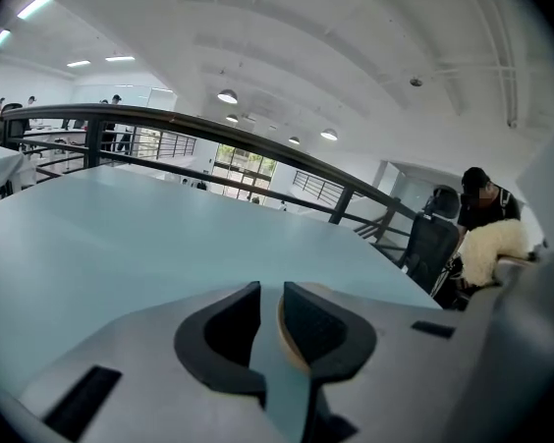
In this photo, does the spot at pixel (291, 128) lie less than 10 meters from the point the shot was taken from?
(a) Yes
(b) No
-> a
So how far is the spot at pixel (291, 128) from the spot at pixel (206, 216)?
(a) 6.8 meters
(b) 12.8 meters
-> a
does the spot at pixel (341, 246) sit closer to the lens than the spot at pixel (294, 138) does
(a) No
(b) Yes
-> b
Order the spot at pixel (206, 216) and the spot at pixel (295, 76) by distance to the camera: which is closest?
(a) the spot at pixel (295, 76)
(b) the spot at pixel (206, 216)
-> b
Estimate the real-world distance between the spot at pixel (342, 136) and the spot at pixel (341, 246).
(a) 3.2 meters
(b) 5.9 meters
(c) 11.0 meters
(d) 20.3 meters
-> b
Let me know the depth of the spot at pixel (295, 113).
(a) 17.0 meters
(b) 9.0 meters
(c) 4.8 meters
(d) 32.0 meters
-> c
